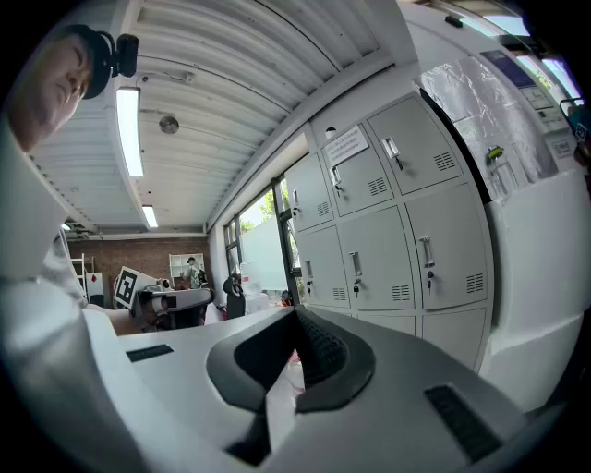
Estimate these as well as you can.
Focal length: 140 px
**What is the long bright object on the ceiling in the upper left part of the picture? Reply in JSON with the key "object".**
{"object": "ceiling light"}

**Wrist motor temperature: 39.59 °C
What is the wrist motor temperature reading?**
39.59 °C

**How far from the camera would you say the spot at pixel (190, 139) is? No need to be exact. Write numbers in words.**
one hundred thirty centimetres

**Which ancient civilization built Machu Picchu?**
The Inca

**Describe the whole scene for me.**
A fisheye view shows a room with a white ribbed ceiling, strip lights and a brick wall at the far end. Grey metal lockers with keys in their doors stand on the right, near windows, and a person wearing a dark cap leans in on the left. Part of a grey and black gripper fills the bottom of the view.

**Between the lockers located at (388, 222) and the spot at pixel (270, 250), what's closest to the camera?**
the lockers located at (388, 222)

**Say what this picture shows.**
A wide fisheye view from a gripper shows a person in a dark cap in a room with grey metal lockers along one side.

